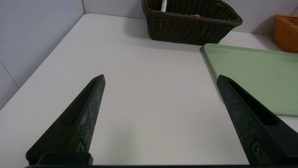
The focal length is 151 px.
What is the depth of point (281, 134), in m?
0.068
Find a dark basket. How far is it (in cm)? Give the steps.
Location: (191, 27)
Edges: (146, 22), (242, 22)
Size in pixels = 242 - 146 = 96 px
Real size ~ 27.0 cm
Distance = focal length * real size / size in pixels = 151 * 27.0 / 96 = 42.5 cm
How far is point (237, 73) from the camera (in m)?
0.405
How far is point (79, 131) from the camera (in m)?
0.073
